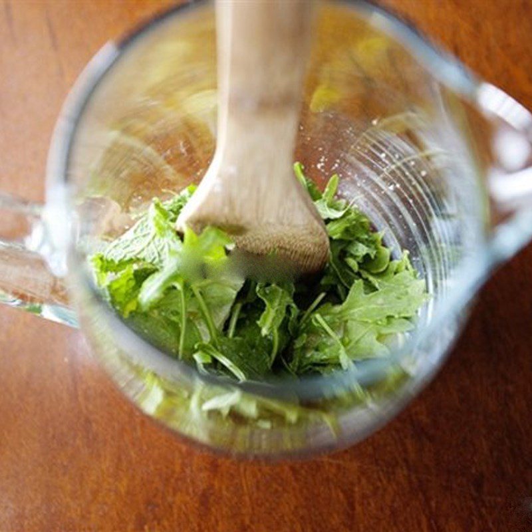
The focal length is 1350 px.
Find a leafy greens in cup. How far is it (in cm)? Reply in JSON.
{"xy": [251, 309], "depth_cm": 44.2}
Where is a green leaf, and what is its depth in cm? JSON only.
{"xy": [146, 239], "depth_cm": 42.7}
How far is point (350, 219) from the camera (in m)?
0.458
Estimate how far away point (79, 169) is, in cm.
40.3
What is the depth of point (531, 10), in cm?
52.6
